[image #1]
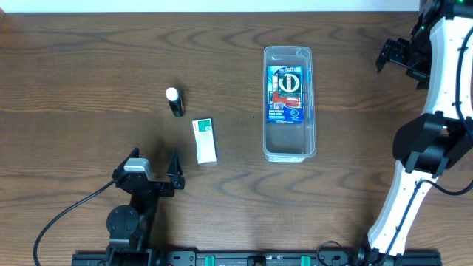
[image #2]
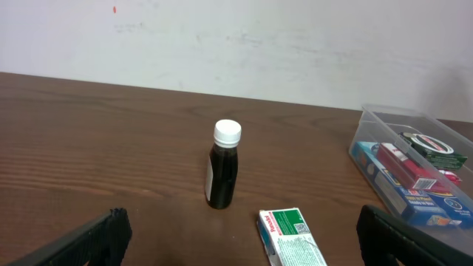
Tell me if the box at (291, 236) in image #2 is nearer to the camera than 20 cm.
no

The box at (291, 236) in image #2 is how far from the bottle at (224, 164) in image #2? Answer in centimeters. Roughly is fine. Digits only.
11

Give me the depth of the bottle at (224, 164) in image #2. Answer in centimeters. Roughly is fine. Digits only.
28

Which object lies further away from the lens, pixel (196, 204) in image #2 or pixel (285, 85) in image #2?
pixel (285, 85) in image #2

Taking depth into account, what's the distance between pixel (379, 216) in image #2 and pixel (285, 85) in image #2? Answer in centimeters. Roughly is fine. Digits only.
56

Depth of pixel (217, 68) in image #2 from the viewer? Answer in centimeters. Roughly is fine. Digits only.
58

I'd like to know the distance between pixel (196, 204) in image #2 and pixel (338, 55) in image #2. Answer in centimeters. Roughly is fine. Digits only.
49

